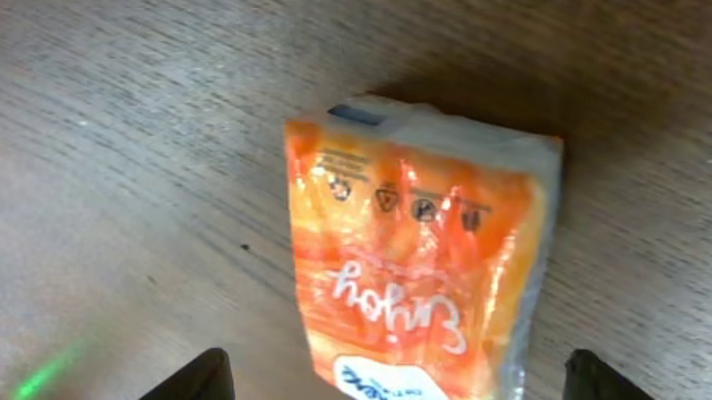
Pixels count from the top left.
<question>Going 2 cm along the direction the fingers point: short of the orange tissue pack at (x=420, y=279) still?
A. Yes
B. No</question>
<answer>B</answer>
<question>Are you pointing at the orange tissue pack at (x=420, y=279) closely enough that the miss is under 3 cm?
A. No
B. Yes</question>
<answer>B</answer>
